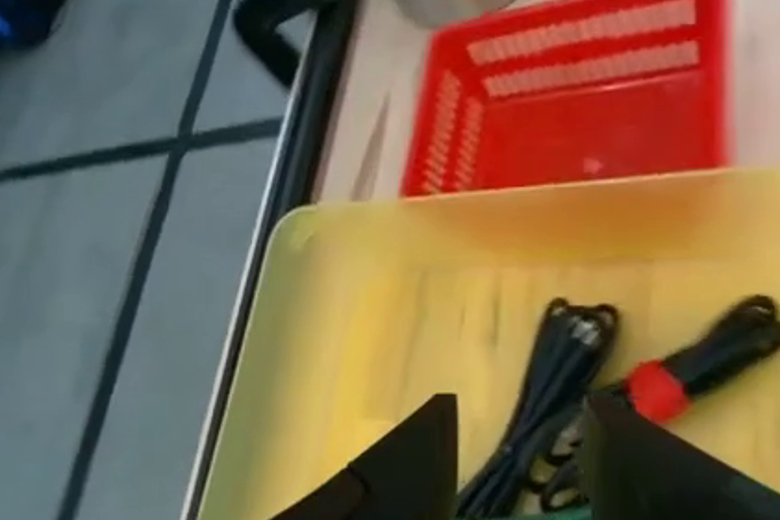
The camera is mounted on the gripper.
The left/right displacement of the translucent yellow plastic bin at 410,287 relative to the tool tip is 4.5 centimeters to the left.
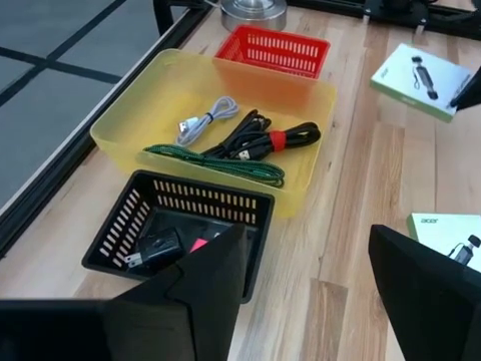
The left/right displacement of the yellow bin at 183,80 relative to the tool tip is 15.6 centimeters to the left.
